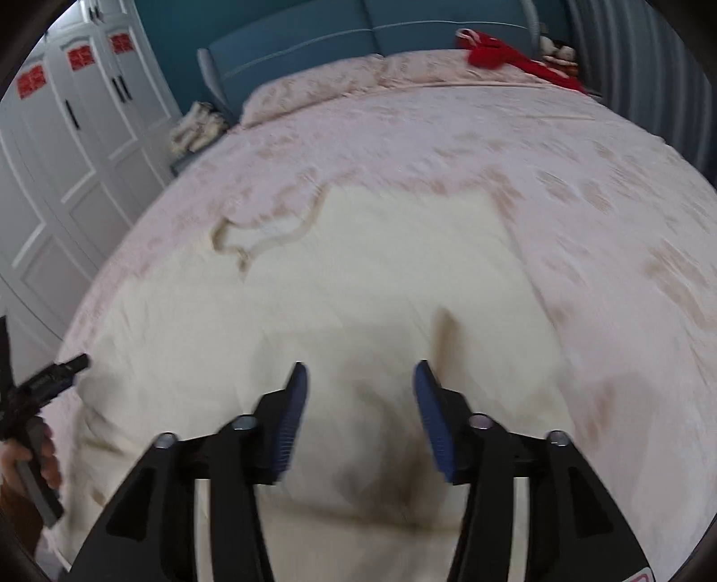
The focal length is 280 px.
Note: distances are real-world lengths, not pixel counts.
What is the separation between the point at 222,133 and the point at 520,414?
1.794 m

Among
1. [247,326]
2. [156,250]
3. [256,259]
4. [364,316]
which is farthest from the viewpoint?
[156,250]

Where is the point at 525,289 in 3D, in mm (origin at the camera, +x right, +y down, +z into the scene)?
(121, -9, 177)

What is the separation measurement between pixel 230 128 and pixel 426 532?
1.837 meters

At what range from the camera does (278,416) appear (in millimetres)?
84

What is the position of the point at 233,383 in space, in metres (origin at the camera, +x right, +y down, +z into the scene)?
(-0.096, 0.063, 0.189)

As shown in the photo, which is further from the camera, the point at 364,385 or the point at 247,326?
the point at 247,326

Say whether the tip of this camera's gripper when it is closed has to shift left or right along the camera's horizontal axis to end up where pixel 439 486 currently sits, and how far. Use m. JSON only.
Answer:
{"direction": "right", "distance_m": 0.040}

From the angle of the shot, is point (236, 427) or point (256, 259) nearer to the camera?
point (236, 427)

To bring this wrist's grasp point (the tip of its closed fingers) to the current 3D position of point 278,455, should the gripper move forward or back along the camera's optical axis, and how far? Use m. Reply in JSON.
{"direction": "back", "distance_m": 0.058}

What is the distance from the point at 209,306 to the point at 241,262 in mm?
66

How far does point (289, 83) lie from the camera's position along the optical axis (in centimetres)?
90.5

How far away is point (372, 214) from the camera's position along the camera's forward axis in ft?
0.863

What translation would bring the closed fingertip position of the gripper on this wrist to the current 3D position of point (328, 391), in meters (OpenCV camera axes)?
(-0.020, 0.019, 0.036)

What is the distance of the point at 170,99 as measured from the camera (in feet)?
3.960

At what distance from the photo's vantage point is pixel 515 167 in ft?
1.045

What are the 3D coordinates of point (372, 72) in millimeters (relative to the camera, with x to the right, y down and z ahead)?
(53, -931, 844)

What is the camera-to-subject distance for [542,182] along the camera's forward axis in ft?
0.935

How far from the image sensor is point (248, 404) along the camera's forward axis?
0.175m

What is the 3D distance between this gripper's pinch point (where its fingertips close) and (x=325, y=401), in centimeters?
4.6

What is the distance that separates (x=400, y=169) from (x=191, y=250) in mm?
326

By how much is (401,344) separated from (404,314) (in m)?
0.022

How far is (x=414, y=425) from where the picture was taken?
0.453 ft

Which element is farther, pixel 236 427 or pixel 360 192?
pixel 360 192

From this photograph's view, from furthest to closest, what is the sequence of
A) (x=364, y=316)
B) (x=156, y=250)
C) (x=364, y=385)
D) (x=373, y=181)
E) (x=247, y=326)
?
(x=156, y=250)
(x=373, y=181)
(x=247, y=326)
(x=364, y=316)
(x=364, y=385)

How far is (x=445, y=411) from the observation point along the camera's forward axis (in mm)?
85

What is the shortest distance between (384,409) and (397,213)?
184 millimetres
